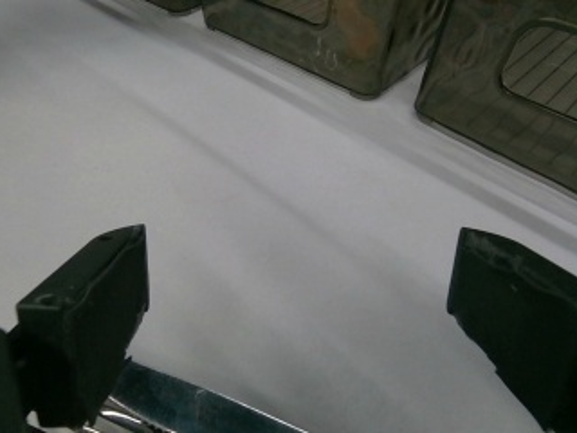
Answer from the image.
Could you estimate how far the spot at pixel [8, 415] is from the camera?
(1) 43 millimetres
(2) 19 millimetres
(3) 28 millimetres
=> 1
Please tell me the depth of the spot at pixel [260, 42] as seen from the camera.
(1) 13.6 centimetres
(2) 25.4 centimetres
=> 2
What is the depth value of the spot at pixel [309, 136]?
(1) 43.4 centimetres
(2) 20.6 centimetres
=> 2
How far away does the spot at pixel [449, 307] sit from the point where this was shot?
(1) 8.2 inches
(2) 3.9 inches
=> 2
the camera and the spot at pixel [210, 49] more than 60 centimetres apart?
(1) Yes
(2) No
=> 2
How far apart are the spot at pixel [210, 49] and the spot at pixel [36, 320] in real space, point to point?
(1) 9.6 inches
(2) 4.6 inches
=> 1
